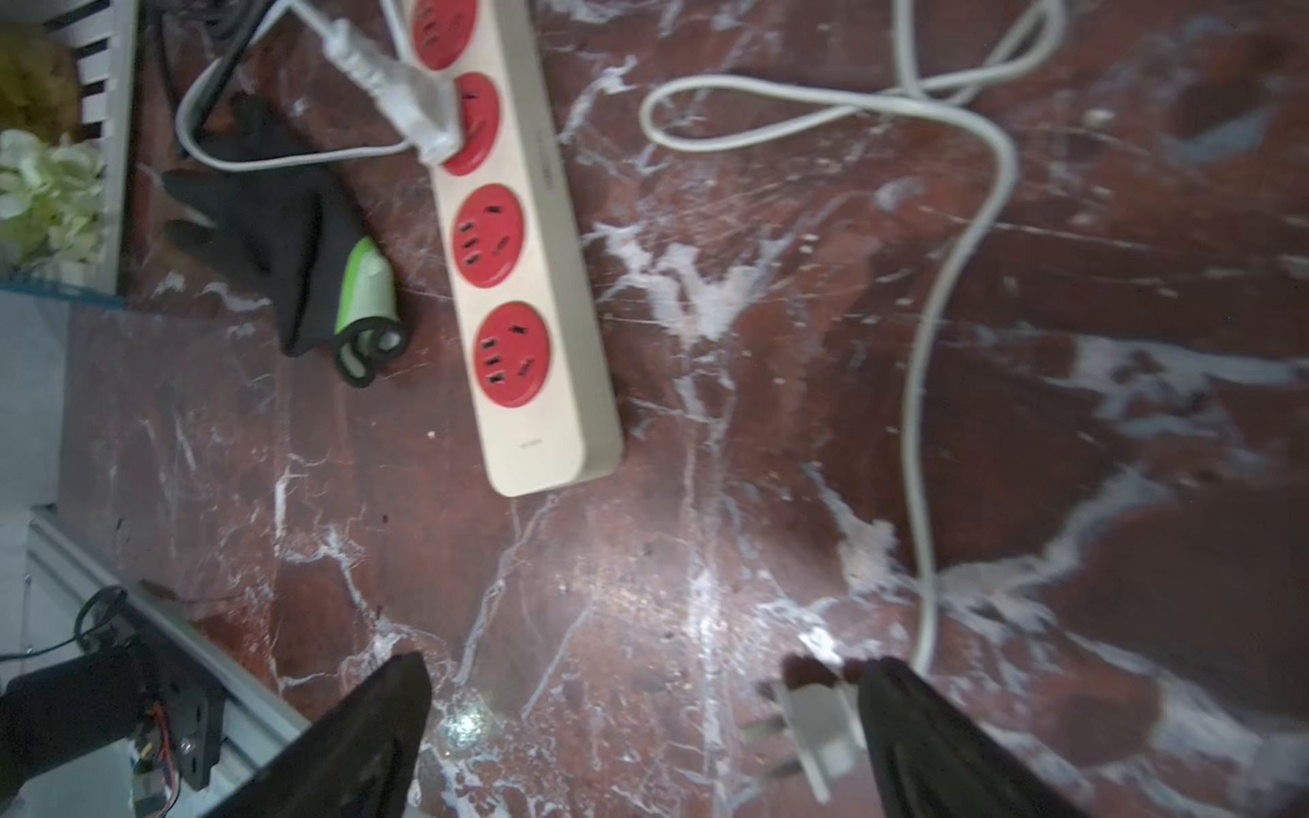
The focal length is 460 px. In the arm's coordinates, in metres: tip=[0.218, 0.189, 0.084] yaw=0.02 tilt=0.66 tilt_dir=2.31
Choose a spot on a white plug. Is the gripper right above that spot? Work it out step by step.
White plug: pixel (820, 711)
Spot straight below the gripper: (739, 568)
Gap right in the image: about 0.028 m
Gap up in the image: about -0.034 m
Image right, in the arm's axes = (cos(yaw), sin(yaw)) = (cos(0.02), sin(0.02)) = (1.000, 0.020)
Image up, in the arm's axes = (-sin(yaw), cos(yaw)) = (-0.020, 1.000)
Move = gap right * image right + gap up * image up = 0.028 * (1.000, 0.020) + (-0.034) * (-0.020, 1.000) = (0.029, -0.033) m
Target = tip + move = (0.218, 0.189) + (0.029, -0.033) = (0.247, 0.156) m
Distance to move = sqrt(0.029^2 + (-0.033)^2) = 0.044 m
Lined up (within 0.02 m)? 0.044 >= 0.02, so no
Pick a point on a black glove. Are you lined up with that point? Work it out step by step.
Black glove: pixel (288, 243)
Spot straight below the gripper: (739, 568)
Gap right in the image: about -0.244 m
Gap up in the image: about 0.139 m
Image right, in the arm's axes = (cos(yaw), sin(yaw)) = (cos(0.02), sin(0.02)) = (1.000, 0.020)
Image up, in the arm's axes = (-sin(yaw), cos(yaw)) = (-0.020, 1.000)
Move = gap right * image right + gap up * image up = -0.244 * (1.000, 0.020) + 0.139 * (-0.020, 1.000) = (-0.247, 0.134) m
Target = tip + move = (0.218, 0.189) + (-0.247, 0.134) = (-0.029, 0.323) m
Distance to move = sqrt((-0.247)^2 + 0.134^2) = 0.281 m
Lined up (within 0.02 m)? 0.281 >= 0.02, so no
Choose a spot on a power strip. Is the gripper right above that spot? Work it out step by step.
Power strip: pixel (525, 308)
Spot straight below the gripper: (739, 568)
Gap right in the image: about -0.070 m
Gap up in the image: about 0.086 m
Image right, in the arm's axes = (cos(yaw), sin(yaw)) = (cos(0.02), sin(0.02)) = (1.000, 0.020)
Image up, in the arm's axes = (-sin(yaw), cos(yaw)) = (-0.020, 1.000)
Move = gap right * image right + gap up * image up = -0.070 * (1.000, 0.020) + 0.086 * (-0.020, 1.000) = (-0.072, 0.085) m
Target = tip + move = (0.218, 0.189) + (-0.072, 0.085) = (0.146, 0.274) m
Distance to move = sqrt((-0.072)^2 + 0.085^2) = 0.111 m
Lined up (within 0.02 m)? 0.111 >= 0.02, so no
